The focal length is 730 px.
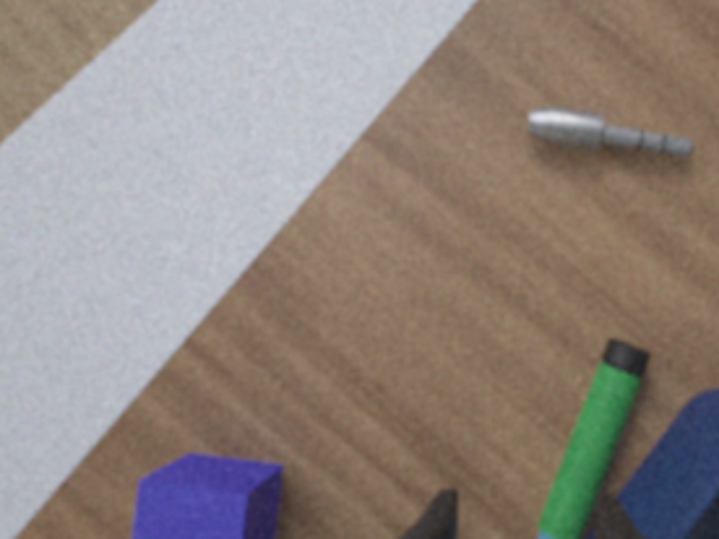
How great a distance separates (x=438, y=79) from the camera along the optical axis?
0.244m

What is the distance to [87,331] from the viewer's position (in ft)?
0.890

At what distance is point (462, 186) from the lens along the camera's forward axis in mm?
242

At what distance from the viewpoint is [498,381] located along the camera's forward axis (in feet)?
0.782

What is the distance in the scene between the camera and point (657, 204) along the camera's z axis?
0.743 feet

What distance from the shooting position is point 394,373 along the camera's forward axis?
0.809 ft

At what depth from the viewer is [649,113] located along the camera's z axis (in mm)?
227
